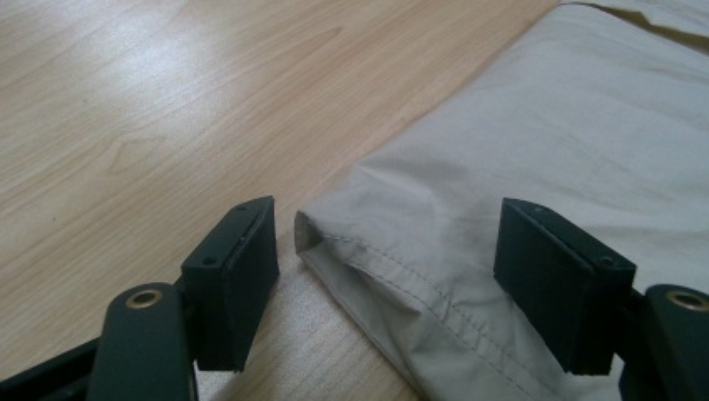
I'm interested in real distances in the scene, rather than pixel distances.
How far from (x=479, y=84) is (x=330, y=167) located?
72mm

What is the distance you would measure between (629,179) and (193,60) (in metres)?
0.17

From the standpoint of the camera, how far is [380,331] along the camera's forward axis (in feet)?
0.31

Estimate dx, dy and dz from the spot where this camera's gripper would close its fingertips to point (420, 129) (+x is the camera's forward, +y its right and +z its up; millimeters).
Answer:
(19, 14, 32)

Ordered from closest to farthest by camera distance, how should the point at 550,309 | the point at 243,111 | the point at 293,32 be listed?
the point at 550,309
the point at 243,111
the point at 293,32

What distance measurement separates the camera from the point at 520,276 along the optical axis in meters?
0.08

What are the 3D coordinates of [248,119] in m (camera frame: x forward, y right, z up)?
(0.133, -0.038, 0.030)

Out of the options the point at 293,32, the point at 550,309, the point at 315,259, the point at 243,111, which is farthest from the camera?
the point at 293,32

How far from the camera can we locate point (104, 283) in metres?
0.10

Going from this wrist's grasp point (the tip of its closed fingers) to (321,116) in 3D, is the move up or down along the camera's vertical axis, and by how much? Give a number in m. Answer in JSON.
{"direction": "up", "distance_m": 0.038}

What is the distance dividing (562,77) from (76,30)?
0.21 metres

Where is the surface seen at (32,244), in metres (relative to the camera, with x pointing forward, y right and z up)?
(0.105, -0.093, -0.013)

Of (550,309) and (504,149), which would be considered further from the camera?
(504,149)

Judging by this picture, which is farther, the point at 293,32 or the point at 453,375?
the point at 293,32

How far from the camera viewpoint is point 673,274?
10.9 centimetres

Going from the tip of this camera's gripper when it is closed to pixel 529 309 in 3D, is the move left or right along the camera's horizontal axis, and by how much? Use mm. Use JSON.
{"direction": "right", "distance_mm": 25}

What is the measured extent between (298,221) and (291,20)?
116mm

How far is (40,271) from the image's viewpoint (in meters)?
0.10

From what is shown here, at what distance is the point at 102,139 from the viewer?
4.93 inches

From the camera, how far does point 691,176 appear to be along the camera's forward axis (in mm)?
125

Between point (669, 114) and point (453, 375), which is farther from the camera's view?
point (669, 114)

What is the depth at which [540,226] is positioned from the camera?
71 mm

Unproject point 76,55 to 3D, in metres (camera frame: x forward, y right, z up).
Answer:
(0.146, -0.112, 0.059)

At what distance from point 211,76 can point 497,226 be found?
4.75 inches

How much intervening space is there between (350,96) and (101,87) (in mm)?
96

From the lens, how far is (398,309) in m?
0.08

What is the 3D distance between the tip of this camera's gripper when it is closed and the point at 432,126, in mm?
42
